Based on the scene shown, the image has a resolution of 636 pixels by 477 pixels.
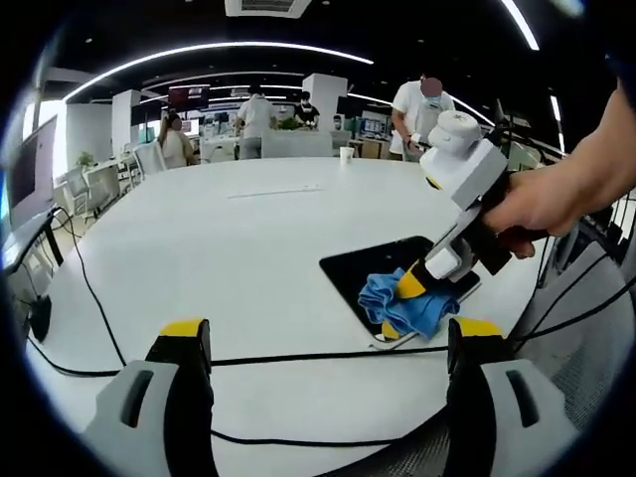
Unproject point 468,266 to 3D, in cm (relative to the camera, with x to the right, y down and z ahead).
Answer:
(13.1, 2.6, 16.3)

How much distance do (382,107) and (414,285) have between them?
19.719 ft

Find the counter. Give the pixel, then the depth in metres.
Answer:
(219, 238), 0.352 metres

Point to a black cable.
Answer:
(298, 357)

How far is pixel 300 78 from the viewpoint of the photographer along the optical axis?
4.259m

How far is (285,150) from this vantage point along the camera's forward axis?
3.700ft

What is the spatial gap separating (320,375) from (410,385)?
8.6 centimetres

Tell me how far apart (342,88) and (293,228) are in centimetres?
529.1

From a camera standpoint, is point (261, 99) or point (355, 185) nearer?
point (355, 185)

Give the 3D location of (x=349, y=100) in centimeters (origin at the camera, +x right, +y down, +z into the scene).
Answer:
(46.7, -289.3, 374.7)

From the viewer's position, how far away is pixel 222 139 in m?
2.535

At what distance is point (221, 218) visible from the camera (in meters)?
0.426

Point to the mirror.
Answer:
(373, 268)

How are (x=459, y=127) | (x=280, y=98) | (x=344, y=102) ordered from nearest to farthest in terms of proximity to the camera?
(x=459, y=127)
(x=344, y=102)
(x=280, y=98)

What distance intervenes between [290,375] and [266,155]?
3.725 ft

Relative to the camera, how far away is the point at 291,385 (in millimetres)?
151

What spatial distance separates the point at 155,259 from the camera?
0.906ft

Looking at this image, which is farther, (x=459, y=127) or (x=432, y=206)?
(x=432, y=206)

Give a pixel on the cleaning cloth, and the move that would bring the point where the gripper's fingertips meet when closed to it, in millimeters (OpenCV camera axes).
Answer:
(402,303), offset (85, 21, 88)

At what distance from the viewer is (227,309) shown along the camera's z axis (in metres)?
0.218

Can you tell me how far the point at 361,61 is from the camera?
11.171 ft
